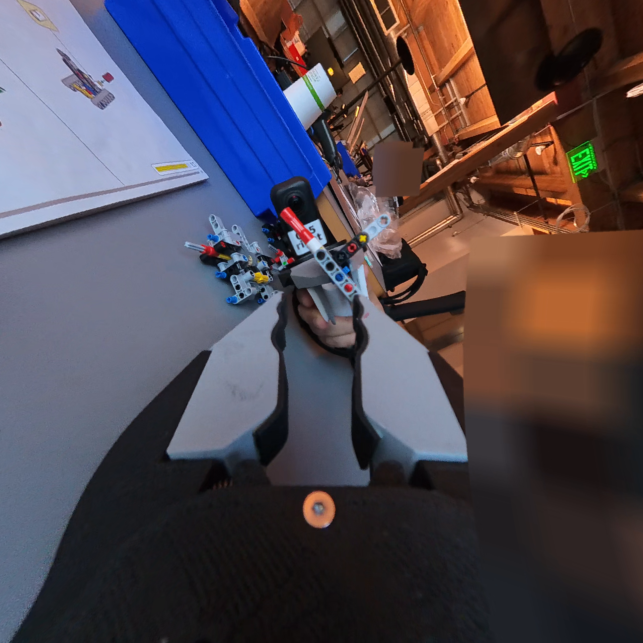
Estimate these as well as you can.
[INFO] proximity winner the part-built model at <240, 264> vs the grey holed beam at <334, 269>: The grey holed beam.
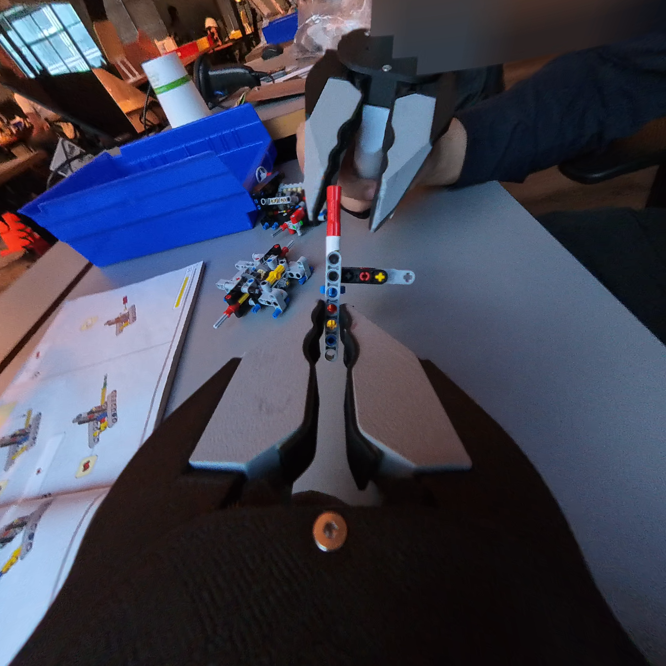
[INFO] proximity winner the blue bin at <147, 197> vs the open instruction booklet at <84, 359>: The open instruction booklet.
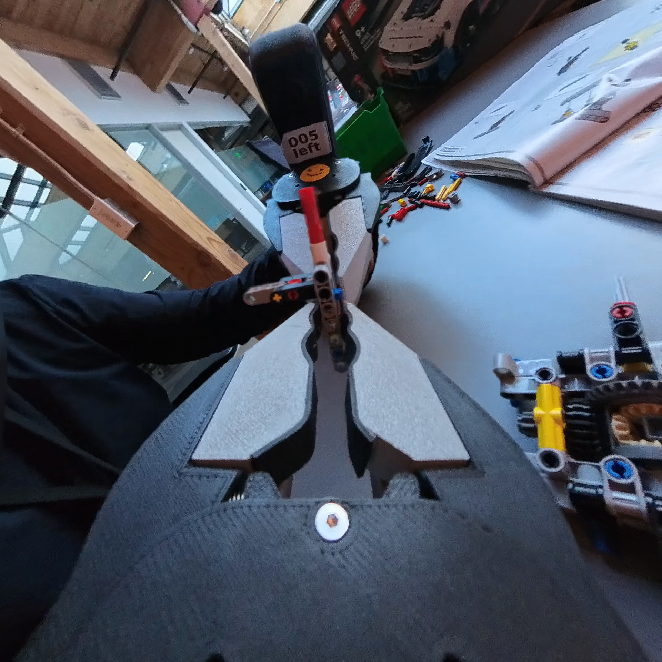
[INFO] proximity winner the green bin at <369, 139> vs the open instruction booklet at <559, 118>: The open instruction booklet.
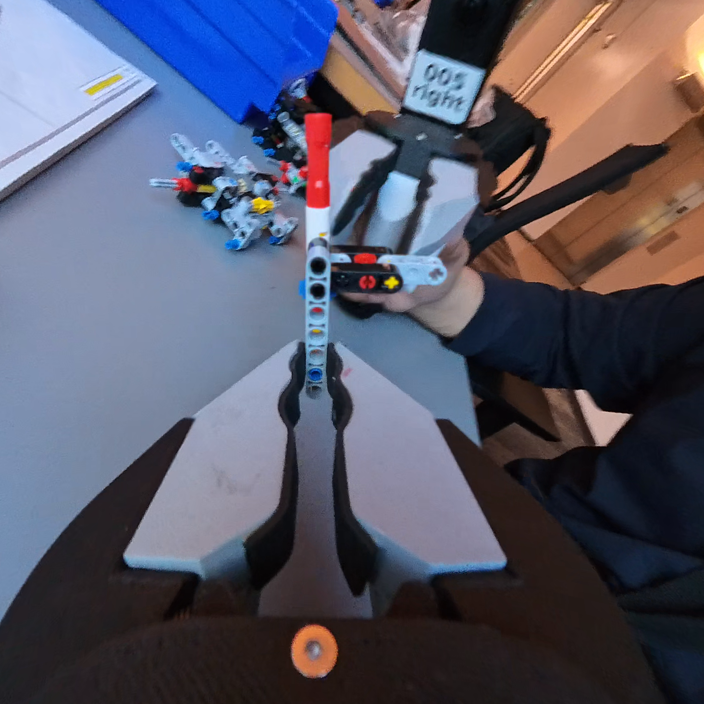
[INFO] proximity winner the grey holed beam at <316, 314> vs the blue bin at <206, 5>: The grey holed beam.
